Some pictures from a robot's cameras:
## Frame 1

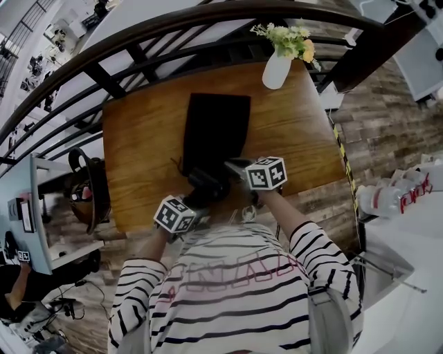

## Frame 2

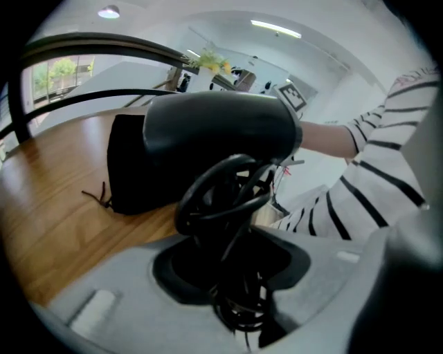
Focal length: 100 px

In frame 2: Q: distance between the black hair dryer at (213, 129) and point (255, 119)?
3.0 centimeters
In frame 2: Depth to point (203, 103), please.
6.1 centimeters
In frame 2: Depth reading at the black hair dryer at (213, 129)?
6.4 centimeters
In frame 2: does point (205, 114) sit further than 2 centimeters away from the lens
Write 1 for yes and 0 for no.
1
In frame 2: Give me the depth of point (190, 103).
6.0 centimeters
